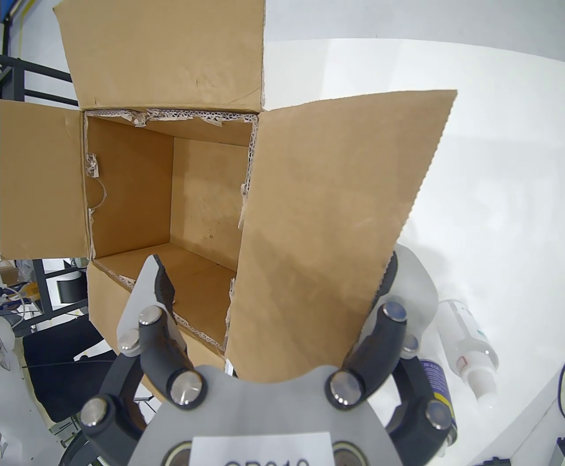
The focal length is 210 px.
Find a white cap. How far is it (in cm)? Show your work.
Position in the image: (482, 382)
Edges: (477, 369), (488, 408)
Size in pixels = √((488 - 477)² + (408 - 369)²) = 41 px
Real size ≈ 2.7 cm
Distance = focal length · real size / size in pixels = 210 · 2.7 / 41 = 13.8 cm
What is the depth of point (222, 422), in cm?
5.4
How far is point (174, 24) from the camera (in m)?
0.158
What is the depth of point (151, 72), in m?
0.186
